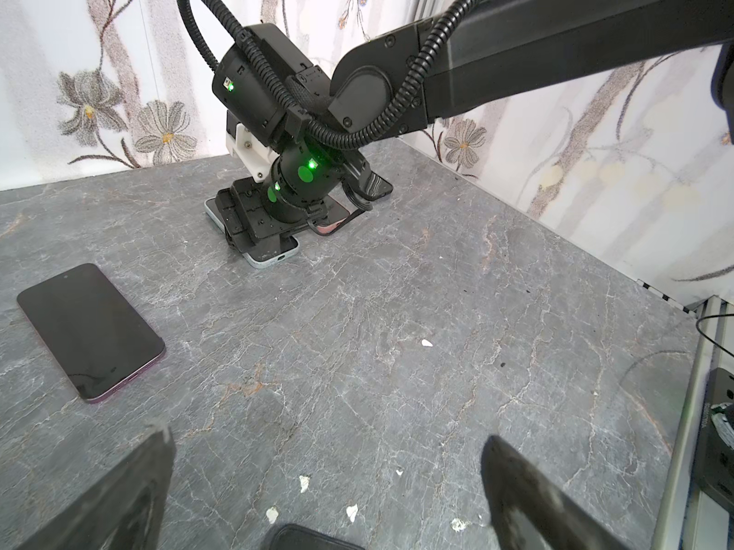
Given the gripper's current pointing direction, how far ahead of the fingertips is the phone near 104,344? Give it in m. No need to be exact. approx. 0.16 metres
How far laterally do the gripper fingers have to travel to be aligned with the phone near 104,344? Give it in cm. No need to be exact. 20 centimetres left
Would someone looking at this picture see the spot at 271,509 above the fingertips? no
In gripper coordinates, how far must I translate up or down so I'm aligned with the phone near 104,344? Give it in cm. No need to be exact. 9 centimetres down
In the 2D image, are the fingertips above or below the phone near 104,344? below
